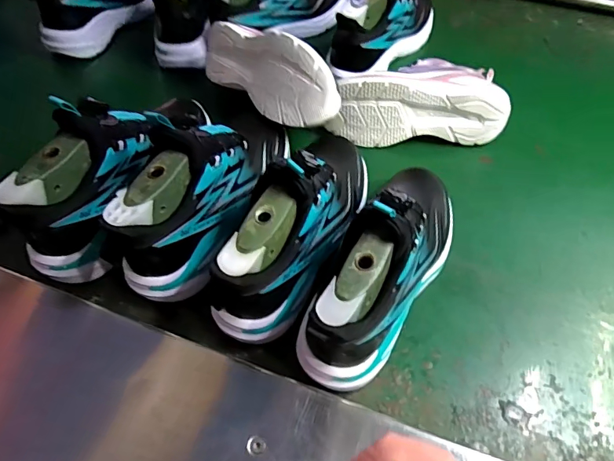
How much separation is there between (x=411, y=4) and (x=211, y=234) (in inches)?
17.40

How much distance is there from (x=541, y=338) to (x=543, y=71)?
43.3 centimetres

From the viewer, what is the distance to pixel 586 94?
0.634 m

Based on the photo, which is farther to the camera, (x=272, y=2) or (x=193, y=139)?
(x=272, y=2)

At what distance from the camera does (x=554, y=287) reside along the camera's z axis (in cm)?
48.0

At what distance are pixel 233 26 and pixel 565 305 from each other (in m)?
0.506

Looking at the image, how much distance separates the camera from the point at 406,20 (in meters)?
0.641

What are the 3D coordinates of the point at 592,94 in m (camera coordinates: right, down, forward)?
(0.415, -0.198, 0.634)

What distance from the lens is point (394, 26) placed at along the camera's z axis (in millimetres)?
619

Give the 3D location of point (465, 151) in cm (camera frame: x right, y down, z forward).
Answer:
(20.8, -10.4, 58.3)

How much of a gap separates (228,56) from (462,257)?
1.240 feet

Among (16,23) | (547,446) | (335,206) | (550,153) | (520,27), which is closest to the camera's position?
(547,446)

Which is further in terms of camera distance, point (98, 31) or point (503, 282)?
point (98, 31)

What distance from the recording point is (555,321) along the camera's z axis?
0.454 m

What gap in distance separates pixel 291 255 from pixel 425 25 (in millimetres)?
506

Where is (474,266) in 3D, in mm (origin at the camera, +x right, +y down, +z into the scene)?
(188, 41, 496)

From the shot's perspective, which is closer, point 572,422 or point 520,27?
point 572,422

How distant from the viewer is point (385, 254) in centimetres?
36.1

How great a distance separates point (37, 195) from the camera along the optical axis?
417mm

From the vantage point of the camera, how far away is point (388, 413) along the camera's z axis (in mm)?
401

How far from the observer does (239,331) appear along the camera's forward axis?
0.419 metres

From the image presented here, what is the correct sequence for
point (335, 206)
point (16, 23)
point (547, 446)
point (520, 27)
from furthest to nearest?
point (16, 23) → point (520, 27) → point (335, 206) → point (547, 446)

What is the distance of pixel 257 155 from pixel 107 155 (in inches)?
5.94
